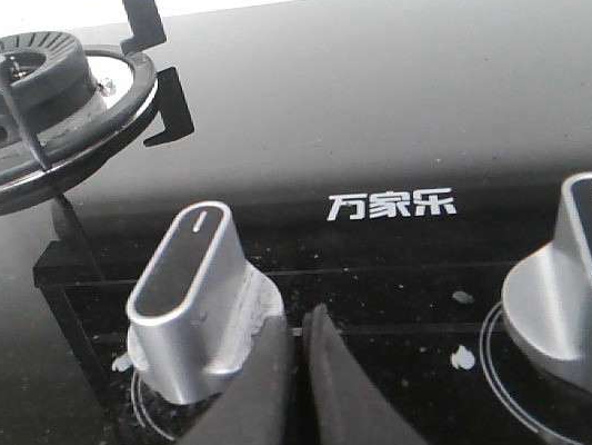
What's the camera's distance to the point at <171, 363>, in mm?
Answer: Roughly 137 mm from the viewpoint.
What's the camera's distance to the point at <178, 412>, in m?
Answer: That's 0.16 m.
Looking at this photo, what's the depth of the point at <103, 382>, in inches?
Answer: It's about 7 in away.
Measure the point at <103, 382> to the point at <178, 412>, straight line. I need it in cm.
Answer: That's roughly 3 cm.
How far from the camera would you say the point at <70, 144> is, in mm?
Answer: Maybe 288 mm.
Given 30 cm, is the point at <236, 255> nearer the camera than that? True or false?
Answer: True
